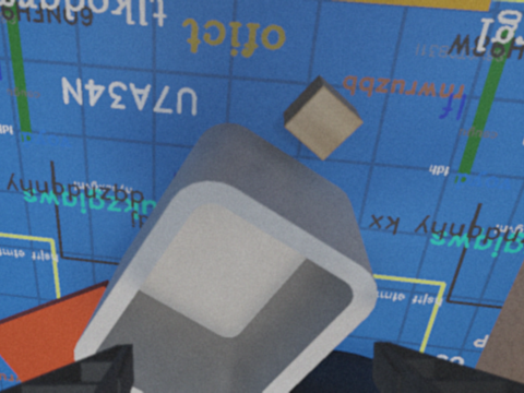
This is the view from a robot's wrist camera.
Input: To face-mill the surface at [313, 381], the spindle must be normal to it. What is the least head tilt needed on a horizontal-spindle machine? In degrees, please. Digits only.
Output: 7
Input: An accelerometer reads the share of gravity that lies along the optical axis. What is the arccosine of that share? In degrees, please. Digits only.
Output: 26
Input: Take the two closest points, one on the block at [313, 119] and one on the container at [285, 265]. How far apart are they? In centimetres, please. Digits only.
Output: 1.1
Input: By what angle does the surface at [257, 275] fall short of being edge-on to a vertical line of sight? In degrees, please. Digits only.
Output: 90
